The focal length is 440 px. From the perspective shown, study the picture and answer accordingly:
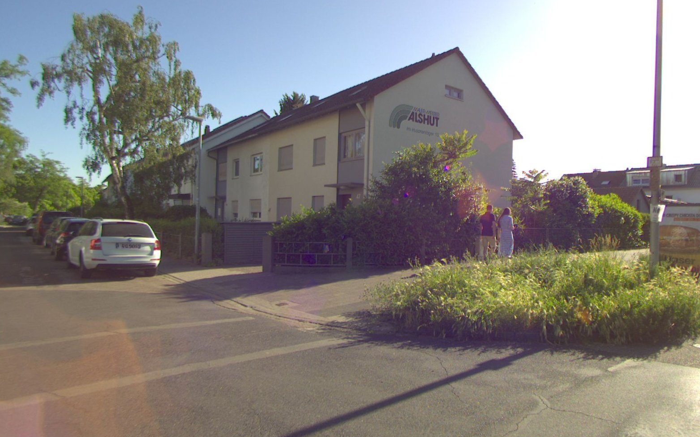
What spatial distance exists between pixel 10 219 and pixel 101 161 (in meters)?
60.9

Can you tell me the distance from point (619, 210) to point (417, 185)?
13976 millimetres

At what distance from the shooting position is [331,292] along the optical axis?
9.16m

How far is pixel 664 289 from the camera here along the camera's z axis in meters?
6.56

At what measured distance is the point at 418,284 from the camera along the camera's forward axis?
762 centimetres

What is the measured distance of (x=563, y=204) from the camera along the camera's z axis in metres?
18.8

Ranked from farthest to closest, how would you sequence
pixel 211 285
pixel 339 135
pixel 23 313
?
pixel 339 135 → pixel 211 285 → pixel 23 313

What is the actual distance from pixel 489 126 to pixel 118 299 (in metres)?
19.4

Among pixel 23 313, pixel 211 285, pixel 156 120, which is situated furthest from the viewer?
pixel 156 120

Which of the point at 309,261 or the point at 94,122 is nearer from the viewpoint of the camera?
the point at 309,261

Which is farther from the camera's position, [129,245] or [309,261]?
[309,261]

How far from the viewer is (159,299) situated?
834 centimetres

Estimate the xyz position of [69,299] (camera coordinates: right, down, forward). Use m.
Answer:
(-4.95, 1.38, 7.93)

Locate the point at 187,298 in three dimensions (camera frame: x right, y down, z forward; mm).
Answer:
(-3113, 1481, 8581)

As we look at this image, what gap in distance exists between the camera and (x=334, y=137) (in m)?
20.6

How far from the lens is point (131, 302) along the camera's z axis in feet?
25.9

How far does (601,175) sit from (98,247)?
250ft

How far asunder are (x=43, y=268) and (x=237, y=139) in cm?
1656

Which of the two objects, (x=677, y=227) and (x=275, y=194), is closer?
(x=677, y=227)

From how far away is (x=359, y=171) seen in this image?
19083mm

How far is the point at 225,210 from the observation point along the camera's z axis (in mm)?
32537

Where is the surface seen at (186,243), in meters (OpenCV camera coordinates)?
(-5.65, 0.82, 15.47)

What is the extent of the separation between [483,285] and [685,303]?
106 inches
